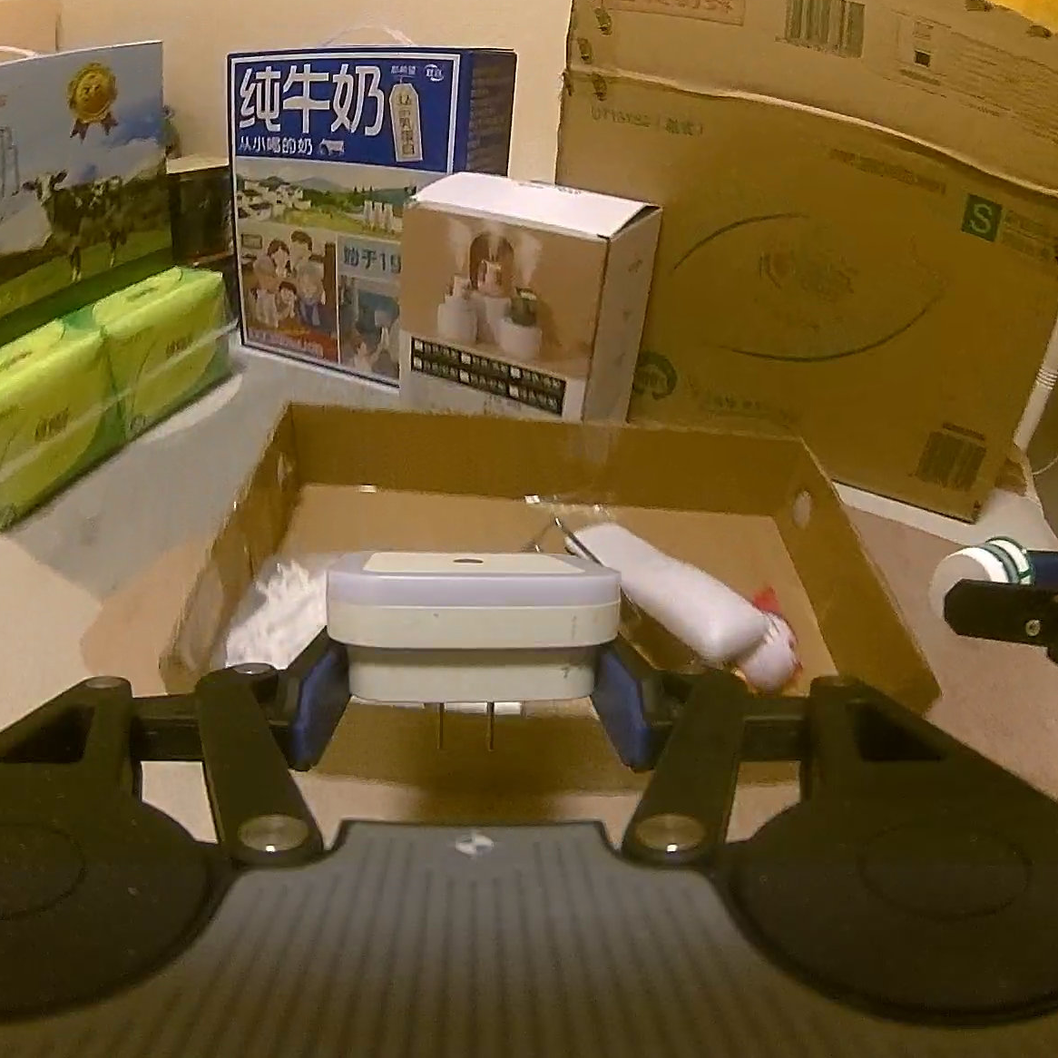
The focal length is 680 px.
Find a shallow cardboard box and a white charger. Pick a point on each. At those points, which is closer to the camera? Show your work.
Shallow cardboard box: pixel (745, 507), depth ≈ 44.4 cm
White charger: pixel (483, 630), depth ≈ 12.5 cm
Compare the depths: 12.5 < 44.4
Answer: white charger
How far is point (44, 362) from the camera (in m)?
0.383
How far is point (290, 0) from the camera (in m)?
1.043
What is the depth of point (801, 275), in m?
0.428
